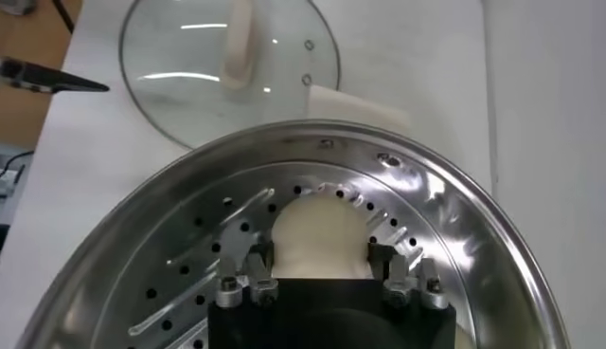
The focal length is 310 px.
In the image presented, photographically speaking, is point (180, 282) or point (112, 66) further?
point (112, 66)

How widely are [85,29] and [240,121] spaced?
0.220m

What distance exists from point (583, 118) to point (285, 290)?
418mm

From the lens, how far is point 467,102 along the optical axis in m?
0.489

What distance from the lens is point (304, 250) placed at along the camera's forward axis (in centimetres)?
21.7

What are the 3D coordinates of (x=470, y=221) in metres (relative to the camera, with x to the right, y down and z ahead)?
(0.108, 0.030, 0.204)

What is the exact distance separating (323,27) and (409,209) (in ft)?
1.066

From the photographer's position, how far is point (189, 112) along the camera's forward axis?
14.94 inches

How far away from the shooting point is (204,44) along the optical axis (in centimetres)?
40.3

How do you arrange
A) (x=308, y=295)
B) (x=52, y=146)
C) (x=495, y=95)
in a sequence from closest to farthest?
(x=308, y=295) < (x=52, y=146) < (x=495, y=95)

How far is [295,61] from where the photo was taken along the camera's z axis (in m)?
0.425

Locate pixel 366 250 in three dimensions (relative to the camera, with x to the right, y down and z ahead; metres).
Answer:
(0.043, 0.054, 0.223)

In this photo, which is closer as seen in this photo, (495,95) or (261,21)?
(261,21)

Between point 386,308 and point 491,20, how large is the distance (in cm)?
57.8

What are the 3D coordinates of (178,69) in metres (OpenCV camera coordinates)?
(-0.161, -0.133, 0.388)

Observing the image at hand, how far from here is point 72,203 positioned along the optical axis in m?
0.335

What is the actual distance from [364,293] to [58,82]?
9.76 inches

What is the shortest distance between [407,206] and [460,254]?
5.1 centimetres

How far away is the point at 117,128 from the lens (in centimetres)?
36.3

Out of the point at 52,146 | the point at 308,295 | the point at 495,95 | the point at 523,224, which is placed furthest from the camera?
the point at 495,95

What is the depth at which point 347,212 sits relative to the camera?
231mm

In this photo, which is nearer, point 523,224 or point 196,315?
point 196,315

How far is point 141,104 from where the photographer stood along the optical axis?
1.216 ft
